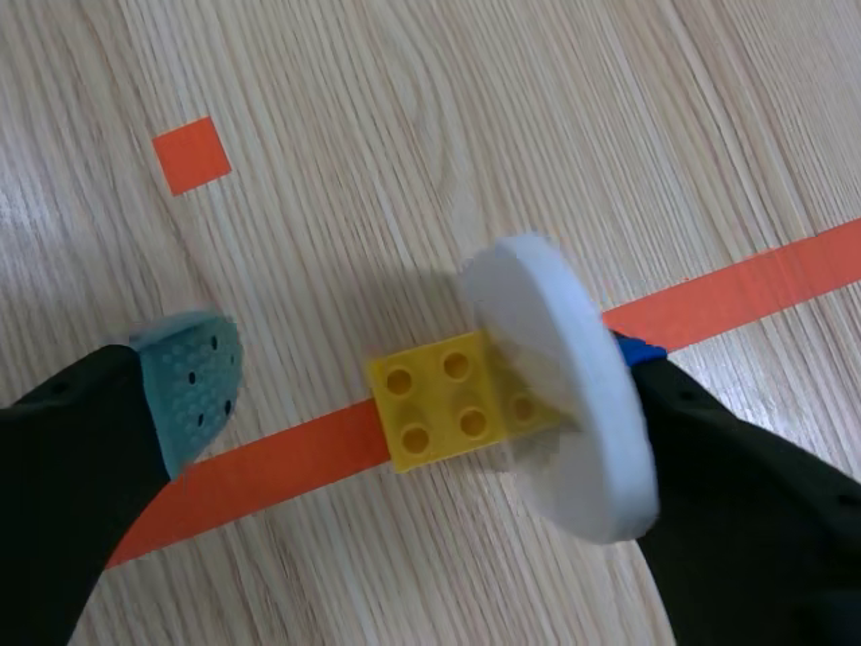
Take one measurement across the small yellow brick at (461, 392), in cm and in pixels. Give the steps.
Real size ≈ 3.1 cm
Opposite edges: (445, 339), (478, 449)
Apparent size = √((478 - 445)² + (449 - 339)²) = 115 px
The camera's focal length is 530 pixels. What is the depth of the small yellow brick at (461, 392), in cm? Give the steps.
Distance from the camera = focal length × real size / apparent size = 530 × 3.1 / 115 = 14.3 cm
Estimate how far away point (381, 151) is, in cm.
17.4
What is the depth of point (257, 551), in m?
0.16
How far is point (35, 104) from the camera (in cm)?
16.8
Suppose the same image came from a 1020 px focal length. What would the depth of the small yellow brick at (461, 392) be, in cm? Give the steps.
Distance from the camera = focal length × real size / apparent size = 1020 × 3.1 / 115 = 27.5 cm
